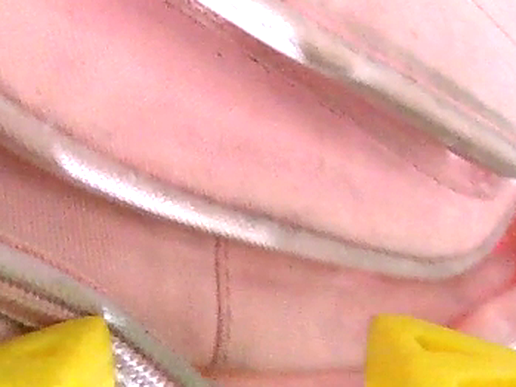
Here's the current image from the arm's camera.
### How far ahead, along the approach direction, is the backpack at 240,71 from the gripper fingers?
3.5 cm

